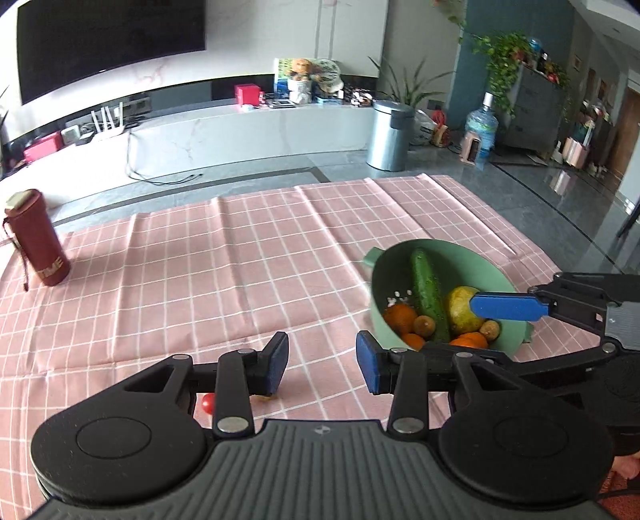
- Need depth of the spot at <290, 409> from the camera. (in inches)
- About 11.1 in.
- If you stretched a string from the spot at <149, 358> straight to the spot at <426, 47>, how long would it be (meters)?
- approx 2.528 m
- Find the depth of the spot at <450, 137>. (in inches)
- Depth: 89.9 in.
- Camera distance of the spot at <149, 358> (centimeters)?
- I'd estimate 30.4 cm.
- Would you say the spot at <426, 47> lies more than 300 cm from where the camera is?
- nope
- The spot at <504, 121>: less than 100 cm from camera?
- nope
